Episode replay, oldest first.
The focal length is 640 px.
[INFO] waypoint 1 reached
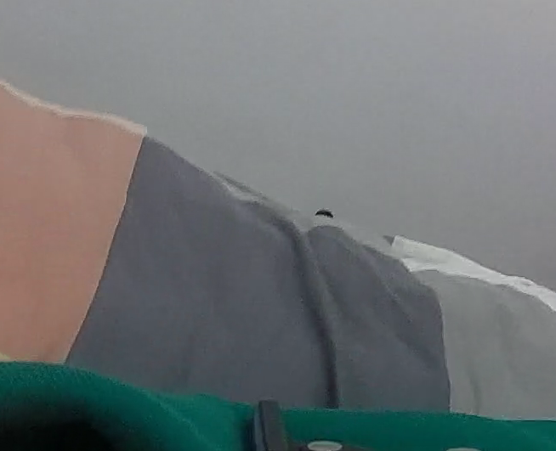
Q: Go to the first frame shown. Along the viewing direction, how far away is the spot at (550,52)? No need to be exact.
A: 1.4 m.
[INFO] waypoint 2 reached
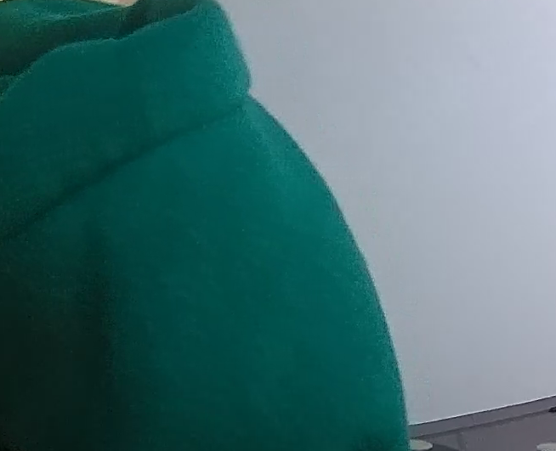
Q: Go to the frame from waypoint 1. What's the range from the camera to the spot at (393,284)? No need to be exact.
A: 0.3 m.
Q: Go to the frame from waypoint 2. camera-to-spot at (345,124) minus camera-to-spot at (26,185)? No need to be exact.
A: 1.5 m.
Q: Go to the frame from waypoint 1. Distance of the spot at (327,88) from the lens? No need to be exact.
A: 1.4 m.
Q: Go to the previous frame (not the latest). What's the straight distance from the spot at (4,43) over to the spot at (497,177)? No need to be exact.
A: 1.2 m.
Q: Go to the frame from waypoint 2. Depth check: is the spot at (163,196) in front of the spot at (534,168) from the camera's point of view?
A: Yes.
